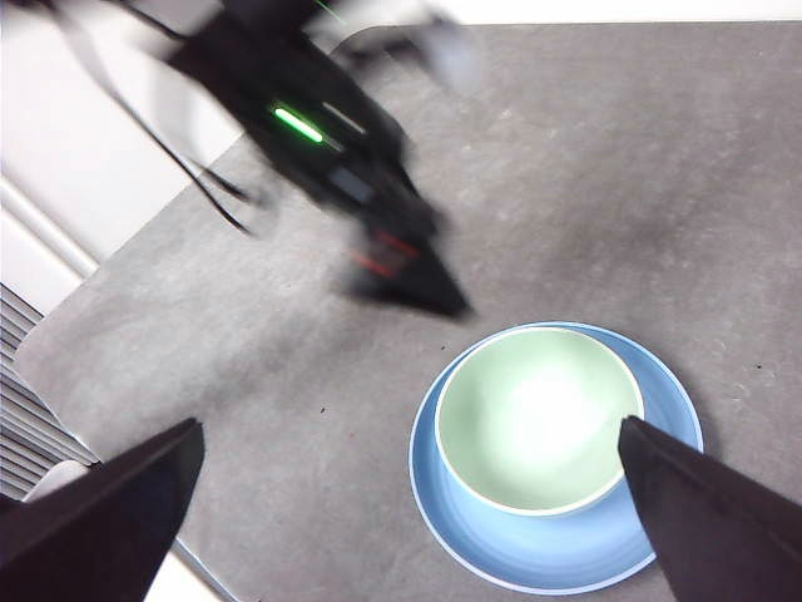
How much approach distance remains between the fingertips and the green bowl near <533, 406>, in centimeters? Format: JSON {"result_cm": 27}
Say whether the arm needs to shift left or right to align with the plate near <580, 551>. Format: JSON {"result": "right"}
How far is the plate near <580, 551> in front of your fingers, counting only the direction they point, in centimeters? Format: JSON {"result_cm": 17}
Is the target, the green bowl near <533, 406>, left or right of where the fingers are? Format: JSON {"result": "right"}
